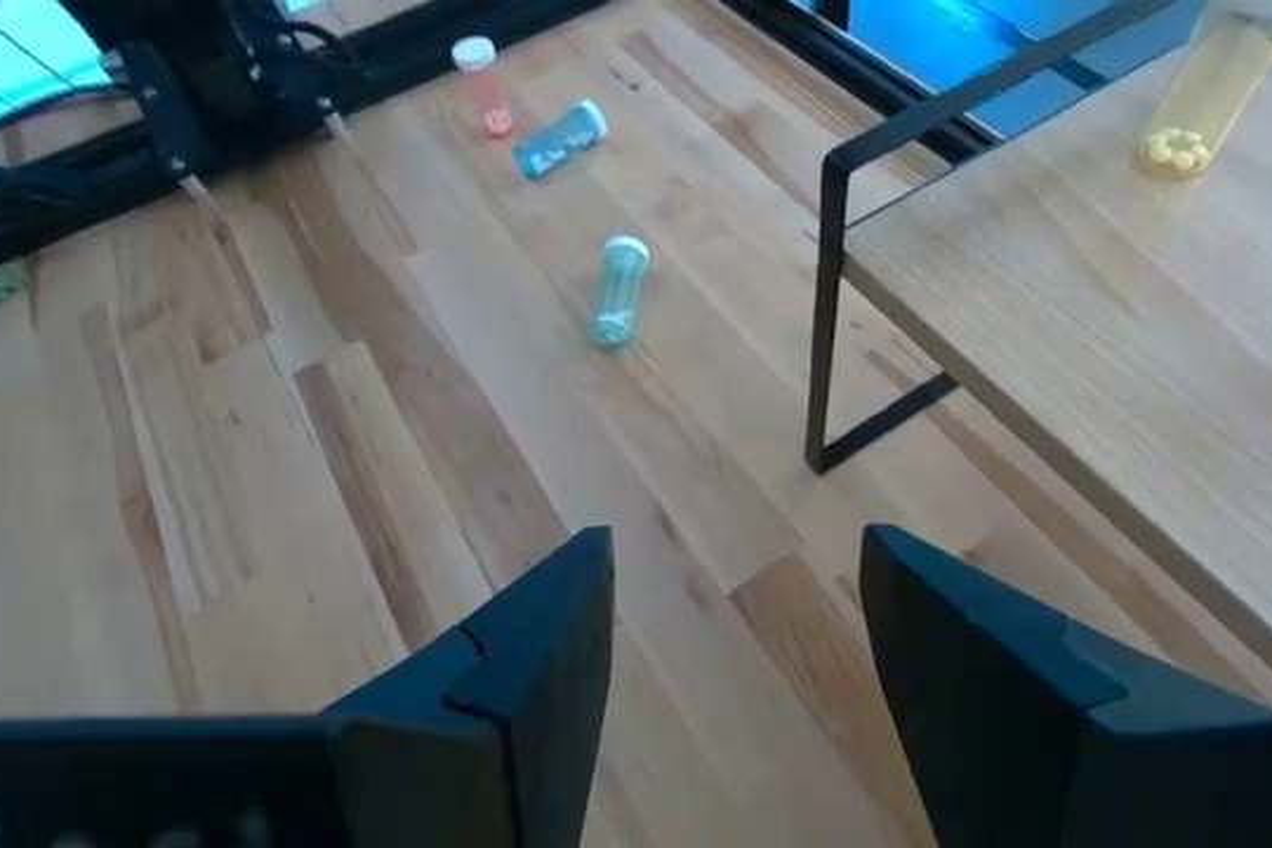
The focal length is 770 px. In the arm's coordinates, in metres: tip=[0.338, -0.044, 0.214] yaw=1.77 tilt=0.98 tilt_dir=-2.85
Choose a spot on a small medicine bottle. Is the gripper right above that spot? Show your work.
Small medicine bottle: at (1219, 62)
Going straight down, the gripper lands at: (781, 811)
Gap right in the picture ≈ 0.144 m
Gap up in the picture ≈ 0.170 m
Picture right, in the arm's axes = (cos(yaw), sin(yaw)) = (cos(1.77), sin(1.77)) = (-0.198, 0.980)
Picture up, in the arm's axes = (-sin(yaw), cos(yaw)) = (-0.980, -0.198)
Move = gap right * picture right + gap up * picture up = 0.144 * (-0.198, 0.980) + 0.170 * (-0.980, -0.198) = (-0.195, 0.107) m
New position = tip + move = (0.338, -0.044) + (-0.195, 0.107) = (0.143, 0.063) m
Distance to move = sqrt((-0.195)^2 + 0.107^2) = 0.222 m
Lined up (within 0.02 m)? 0.222 >= 0.02, so no
